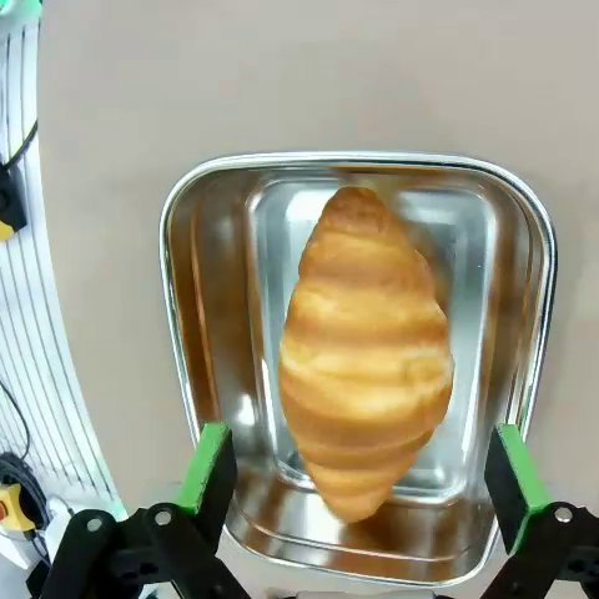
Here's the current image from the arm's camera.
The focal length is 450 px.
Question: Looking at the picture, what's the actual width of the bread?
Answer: About 63 mm.

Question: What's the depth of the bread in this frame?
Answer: The bread sits about 153 mm away.

